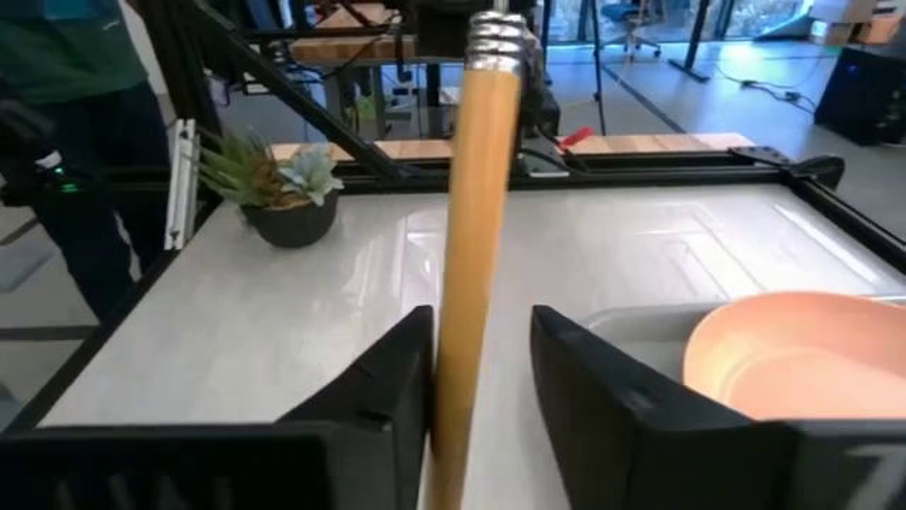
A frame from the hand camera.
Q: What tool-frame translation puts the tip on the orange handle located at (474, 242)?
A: 0.006 m to the left; 0.029 m up; 0.019 m back.
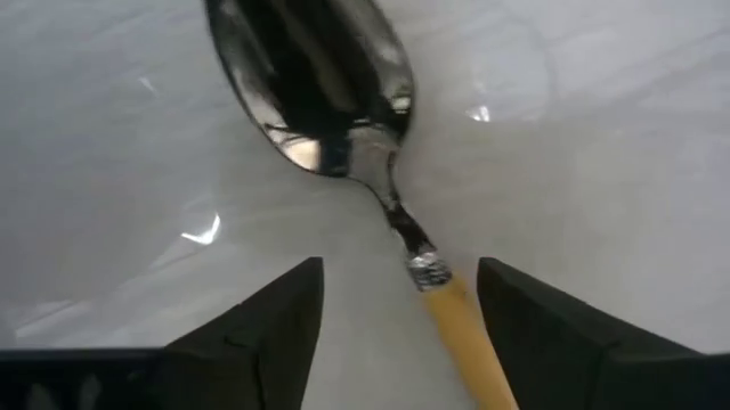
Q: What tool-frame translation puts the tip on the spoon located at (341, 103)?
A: 0.018 m to the left; 0.048 m up; 0.009 m forward.
